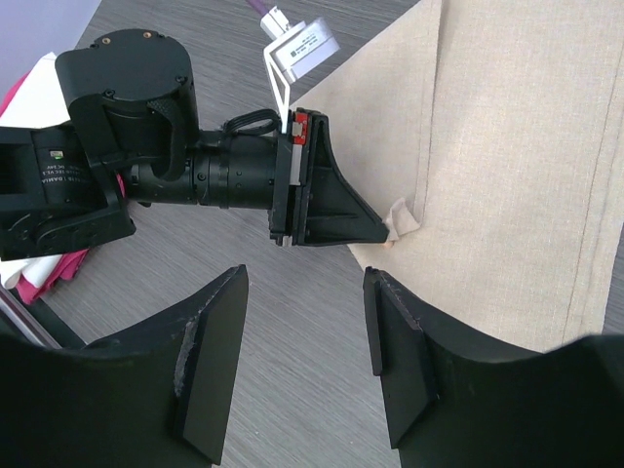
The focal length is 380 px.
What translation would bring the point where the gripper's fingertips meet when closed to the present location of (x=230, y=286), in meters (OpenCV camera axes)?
(-0.024, -0.001, -0.027)

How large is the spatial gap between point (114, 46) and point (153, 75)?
2.9 centimetres

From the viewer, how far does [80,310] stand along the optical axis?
1.544 ft

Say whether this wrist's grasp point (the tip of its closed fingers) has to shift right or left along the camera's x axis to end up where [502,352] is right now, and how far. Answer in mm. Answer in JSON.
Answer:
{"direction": "right", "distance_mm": 37}

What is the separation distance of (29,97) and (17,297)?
270 millimetres

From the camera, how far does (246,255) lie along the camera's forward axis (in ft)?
1.332

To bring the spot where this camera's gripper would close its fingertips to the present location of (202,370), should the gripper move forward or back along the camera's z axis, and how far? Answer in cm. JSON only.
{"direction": "back", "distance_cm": 5.7}

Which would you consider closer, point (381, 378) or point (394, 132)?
point (381, 378)

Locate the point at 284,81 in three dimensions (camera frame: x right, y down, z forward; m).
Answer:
(-0.019, -0.098, 0.244)

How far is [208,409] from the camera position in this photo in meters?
0.098

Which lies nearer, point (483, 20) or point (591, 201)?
point (591, 201)

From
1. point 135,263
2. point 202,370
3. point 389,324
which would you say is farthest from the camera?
point 135,263

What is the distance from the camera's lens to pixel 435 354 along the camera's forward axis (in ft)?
0.235

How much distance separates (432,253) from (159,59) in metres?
0.258

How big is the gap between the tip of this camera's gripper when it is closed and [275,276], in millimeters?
244

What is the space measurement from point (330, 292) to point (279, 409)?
4.71 inches

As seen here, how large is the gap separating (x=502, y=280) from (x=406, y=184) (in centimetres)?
11.8

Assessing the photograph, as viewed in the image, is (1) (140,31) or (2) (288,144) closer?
(1) (140,31)

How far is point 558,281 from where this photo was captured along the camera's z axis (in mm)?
302

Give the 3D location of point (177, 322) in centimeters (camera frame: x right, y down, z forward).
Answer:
(-3.2, 2.1, 9.0)

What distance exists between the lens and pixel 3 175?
0.222 meters

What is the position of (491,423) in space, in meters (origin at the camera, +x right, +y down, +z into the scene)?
(0.026, 0.028, 0.055)

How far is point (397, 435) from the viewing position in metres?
0.103

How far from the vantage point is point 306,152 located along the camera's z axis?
0.864 feet

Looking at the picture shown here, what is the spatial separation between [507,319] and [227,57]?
16.73 inches

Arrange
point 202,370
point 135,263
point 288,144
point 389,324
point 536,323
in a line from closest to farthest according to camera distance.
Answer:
point 202,370
point 389,324
point 288,144
point 536,323
point 135,263

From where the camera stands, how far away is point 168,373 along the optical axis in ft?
0.234
